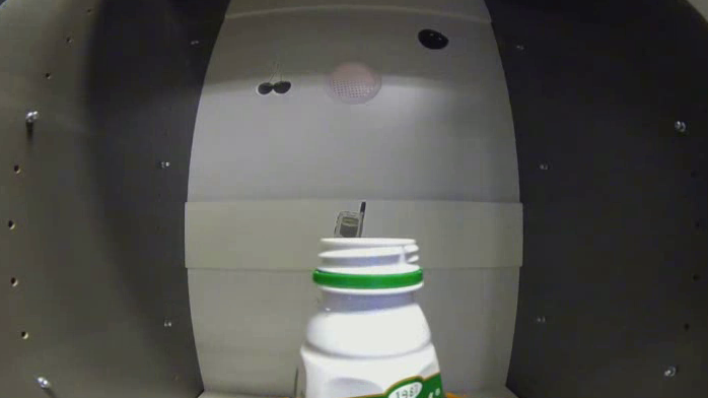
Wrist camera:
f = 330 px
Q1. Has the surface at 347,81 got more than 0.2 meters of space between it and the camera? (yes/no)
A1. yes

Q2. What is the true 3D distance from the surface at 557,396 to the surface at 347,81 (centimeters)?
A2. 43 centimeters

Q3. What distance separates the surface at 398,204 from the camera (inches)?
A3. 13 inches

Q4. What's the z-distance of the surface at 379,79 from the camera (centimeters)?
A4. 35 centimeters

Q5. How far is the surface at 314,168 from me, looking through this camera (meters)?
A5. 0.33 meters

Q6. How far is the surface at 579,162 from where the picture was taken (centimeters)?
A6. 23 centimeters

